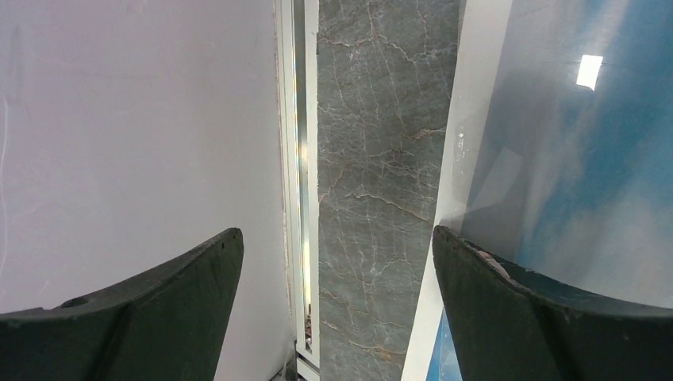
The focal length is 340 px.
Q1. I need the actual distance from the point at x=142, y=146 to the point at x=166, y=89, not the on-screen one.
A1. 3.6 cm.

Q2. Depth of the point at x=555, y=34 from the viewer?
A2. 10.2 cm.

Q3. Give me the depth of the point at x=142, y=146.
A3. 19.5 cm.

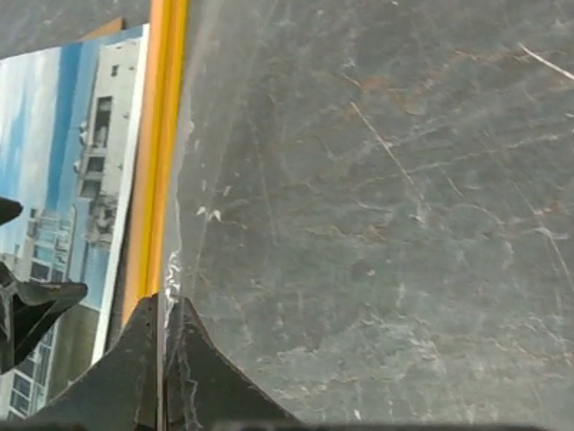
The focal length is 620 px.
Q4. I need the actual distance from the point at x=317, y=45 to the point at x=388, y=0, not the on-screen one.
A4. 4.8 cm.

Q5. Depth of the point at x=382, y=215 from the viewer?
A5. 34.4 cm.

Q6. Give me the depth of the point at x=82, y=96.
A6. 54.4 cm.

